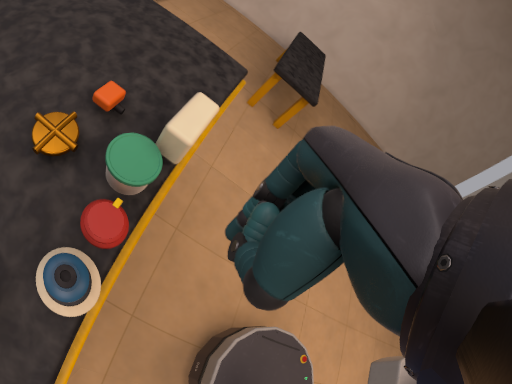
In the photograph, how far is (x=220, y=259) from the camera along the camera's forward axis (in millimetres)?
1389

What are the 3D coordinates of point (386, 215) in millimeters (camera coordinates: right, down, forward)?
(33, 6, 61)

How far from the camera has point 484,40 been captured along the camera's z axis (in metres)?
2.136

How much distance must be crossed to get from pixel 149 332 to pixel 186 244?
1.619 feet

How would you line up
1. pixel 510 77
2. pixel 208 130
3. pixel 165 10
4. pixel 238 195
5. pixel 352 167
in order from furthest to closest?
1. pixel 510 77
2. pixel 238 195
3. pixel 165 10
4. pixel 208 130
5. pixel 352 167

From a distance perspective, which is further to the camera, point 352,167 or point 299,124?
point 299,124

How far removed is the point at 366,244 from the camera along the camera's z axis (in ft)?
0.203

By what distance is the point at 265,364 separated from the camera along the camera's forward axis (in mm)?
995

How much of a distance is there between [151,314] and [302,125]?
7.242 feet

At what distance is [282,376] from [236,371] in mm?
263

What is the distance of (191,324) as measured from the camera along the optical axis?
3.697 feet

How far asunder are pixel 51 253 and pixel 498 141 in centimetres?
535.0

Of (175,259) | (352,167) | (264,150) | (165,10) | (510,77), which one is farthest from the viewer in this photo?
(510,77)

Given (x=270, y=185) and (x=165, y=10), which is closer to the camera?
(x=270, y=185)

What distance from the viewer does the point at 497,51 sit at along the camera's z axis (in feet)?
6.995

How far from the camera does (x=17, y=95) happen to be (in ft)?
1.129

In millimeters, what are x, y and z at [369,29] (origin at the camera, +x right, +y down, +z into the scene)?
(1502, -2151, 2744)

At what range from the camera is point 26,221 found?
0.302 metres

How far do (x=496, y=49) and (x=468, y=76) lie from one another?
662 millimetres

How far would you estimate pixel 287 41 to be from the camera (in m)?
3.220

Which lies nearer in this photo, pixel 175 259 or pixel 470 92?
pixel 175 259

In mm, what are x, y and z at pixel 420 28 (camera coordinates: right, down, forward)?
(2168, -2155, 2462)

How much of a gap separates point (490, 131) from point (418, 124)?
141.2 centimetres
